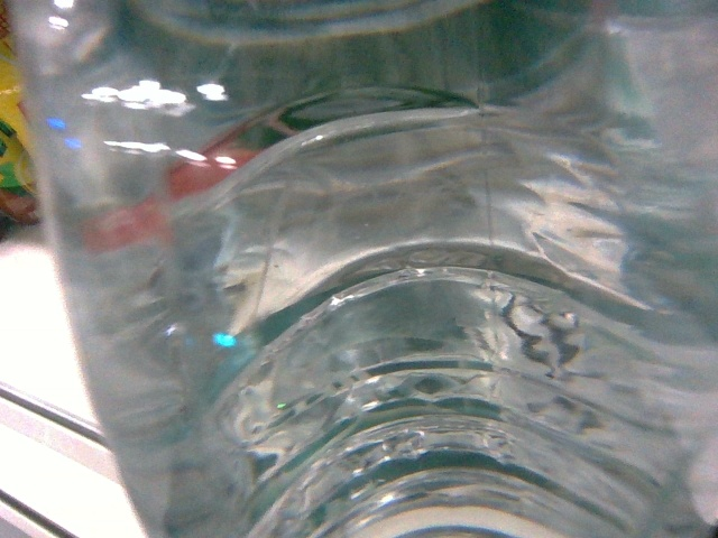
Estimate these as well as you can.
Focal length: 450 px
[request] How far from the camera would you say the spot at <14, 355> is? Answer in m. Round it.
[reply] I'd say 0.30 m.
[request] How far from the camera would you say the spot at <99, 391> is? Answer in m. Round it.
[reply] I'd say 0.23 m.
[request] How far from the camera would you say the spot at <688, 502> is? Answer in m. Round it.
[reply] I'd say 0.16 m.
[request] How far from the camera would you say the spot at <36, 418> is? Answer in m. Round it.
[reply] I'd say 0.26 m.
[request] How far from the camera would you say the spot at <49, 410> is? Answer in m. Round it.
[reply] I'd say 0.26 m.
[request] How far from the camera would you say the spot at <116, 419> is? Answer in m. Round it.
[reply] I'd say 0.22 m.
